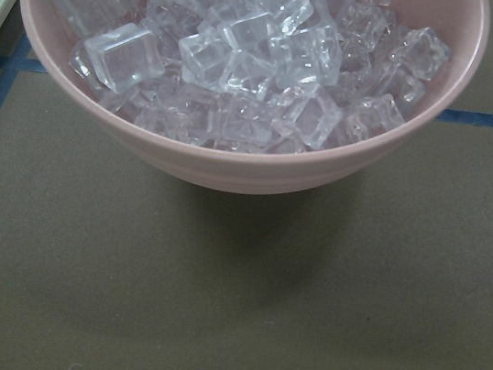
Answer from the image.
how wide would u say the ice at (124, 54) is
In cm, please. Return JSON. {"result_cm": 2.7}
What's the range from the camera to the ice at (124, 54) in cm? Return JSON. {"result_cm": 17.7}
